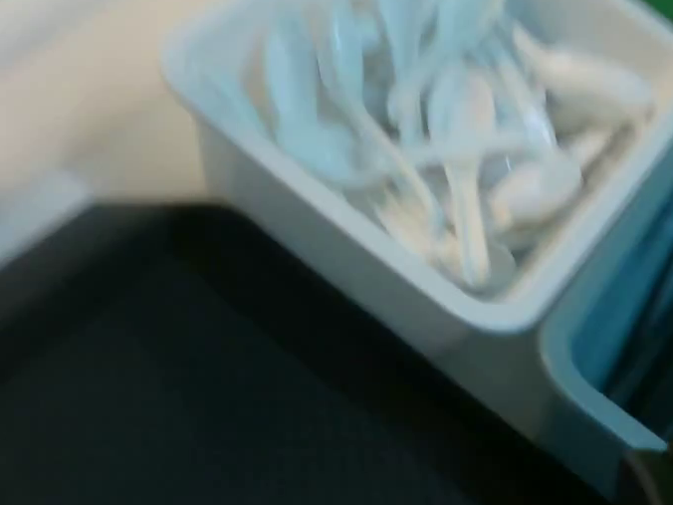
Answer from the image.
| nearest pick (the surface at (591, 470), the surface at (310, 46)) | the surface at (591, 470) |
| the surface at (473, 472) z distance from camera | 44.7 centimetres |
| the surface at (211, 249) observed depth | 49.3 centimetres |
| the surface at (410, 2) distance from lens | 54.8 centimetres |
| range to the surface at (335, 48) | 50.9 centimetres |
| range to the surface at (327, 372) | 46.4 centimetres |
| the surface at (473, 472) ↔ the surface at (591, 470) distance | 5.7 centimetres |
